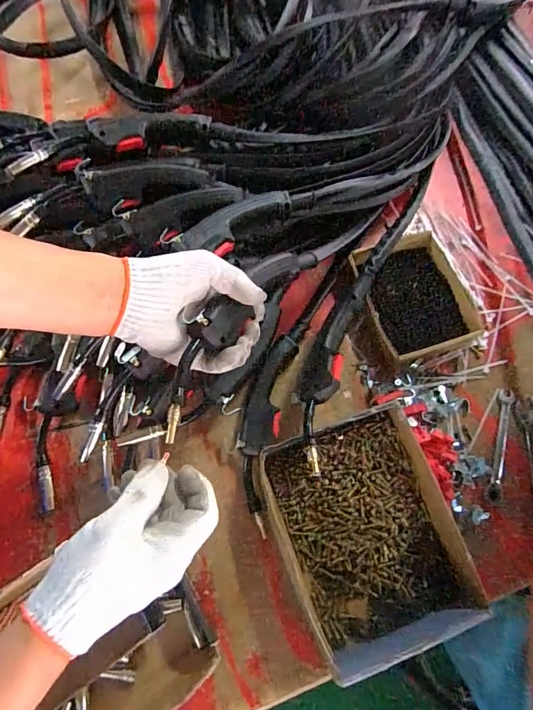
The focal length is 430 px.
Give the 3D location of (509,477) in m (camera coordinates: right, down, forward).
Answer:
(0.322, 0.162, 0.568)

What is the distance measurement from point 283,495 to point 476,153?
2.020 ft

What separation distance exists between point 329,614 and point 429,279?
1.548ft

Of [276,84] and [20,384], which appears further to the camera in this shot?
[276,84]

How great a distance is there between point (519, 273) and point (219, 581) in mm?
620

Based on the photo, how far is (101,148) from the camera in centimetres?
58.1

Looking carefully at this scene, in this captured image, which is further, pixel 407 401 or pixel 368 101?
pixel 368 101

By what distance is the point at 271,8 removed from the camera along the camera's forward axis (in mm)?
810

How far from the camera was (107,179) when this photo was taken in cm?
54.2

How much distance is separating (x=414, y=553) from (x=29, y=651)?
41.6 centimetres

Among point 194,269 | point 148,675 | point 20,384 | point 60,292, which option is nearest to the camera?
point 60,292

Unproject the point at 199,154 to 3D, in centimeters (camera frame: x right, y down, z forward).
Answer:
(-9.8, -29.1, 62.3)

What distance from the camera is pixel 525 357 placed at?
0.627 m

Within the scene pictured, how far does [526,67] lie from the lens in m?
0.778

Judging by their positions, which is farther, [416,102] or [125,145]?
[416,102]

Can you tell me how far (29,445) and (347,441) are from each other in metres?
0.411

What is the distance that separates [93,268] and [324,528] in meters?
0.394

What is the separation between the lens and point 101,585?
0.300 metres

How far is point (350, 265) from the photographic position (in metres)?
0.633

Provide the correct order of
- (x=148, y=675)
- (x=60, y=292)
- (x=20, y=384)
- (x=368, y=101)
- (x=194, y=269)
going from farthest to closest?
(x=368, y=101) → (x=20, y=384) → (x=148, y=675) → (x=194, y=269) → (x=60, y=292)

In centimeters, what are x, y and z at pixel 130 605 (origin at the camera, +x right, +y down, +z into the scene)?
(-10.2, 18.8, 32.1)

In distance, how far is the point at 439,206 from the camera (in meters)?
0.698

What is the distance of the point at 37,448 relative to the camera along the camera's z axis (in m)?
0.558
